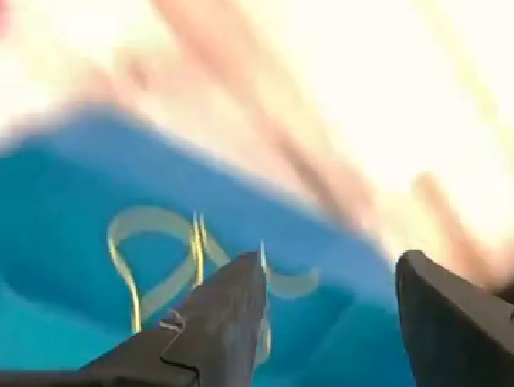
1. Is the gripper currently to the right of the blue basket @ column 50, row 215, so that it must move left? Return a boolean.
true
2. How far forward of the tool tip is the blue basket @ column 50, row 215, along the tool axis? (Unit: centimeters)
9.2
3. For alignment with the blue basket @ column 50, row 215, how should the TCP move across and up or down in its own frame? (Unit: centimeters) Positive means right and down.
(-11.8, 2.4)
